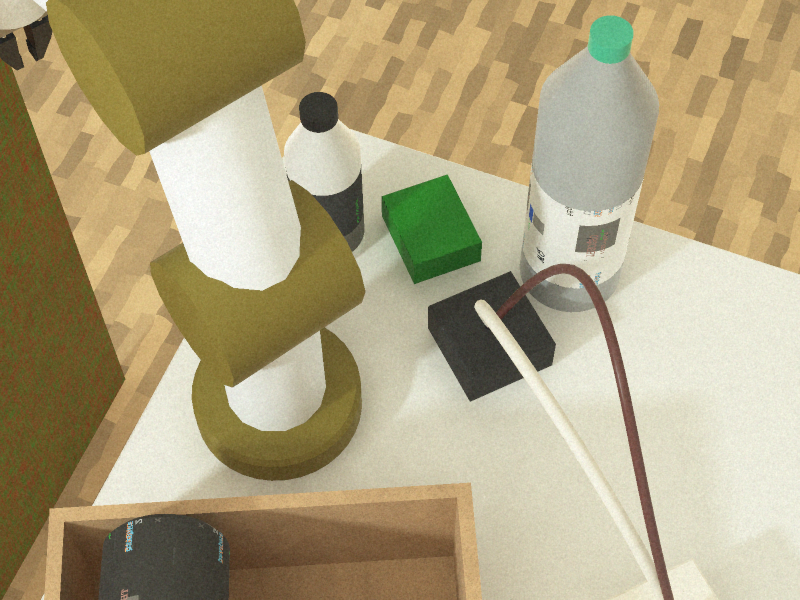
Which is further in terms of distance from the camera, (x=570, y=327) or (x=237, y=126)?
(x=570, y=327)

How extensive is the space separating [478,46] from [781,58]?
1.646 feet

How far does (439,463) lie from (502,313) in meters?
0.13

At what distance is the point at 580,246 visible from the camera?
3.835 ft

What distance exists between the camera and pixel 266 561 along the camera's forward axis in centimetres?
113.0

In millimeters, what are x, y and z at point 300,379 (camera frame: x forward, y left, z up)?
(1107, 75, -60)

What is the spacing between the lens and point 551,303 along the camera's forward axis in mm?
1255

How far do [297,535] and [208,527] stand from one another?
9.4cm

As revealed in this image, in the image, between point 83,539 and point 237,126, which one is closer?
point 237,126

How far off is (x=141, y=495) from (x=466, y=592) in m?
0.31

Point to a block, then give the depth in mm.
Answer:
[431, 229], 1264 mm

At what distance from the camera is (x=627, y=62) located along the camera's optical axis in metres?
1.03

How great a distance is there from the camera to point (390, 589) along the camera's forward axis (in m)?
1.13

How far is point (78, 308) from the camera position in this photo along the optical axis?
1894 millimetres

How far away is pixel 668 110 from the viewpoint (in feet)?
7.80

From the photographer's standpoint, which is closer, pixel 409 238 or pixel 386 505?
pixel 386 505

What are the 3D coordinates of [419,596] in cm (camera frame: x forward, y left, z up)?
(112.9, -1.5, -22.8)

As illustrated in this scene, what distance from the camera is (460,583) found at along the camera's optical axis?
1.07 m
